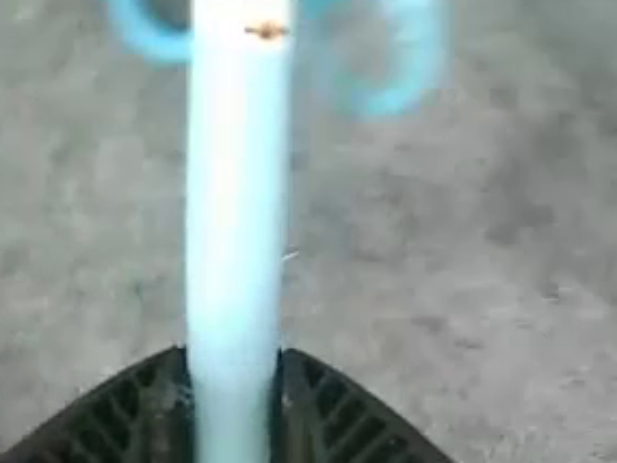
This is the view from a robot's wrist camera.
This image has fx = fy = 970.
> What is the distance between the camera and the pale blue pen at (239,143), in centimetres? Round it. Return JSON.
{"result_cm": 11}
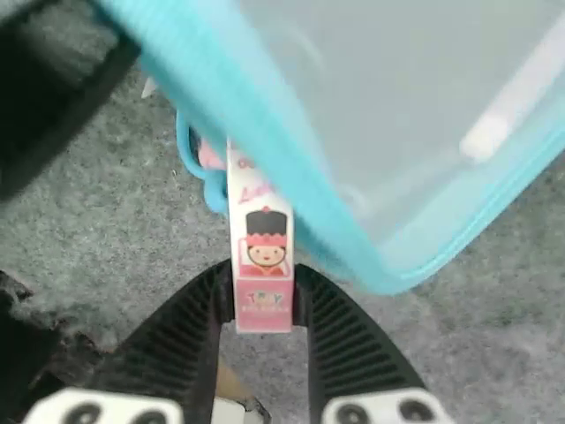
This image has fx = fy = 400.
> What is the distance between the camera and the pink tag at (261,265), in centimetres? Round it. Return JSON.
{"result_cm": 11}
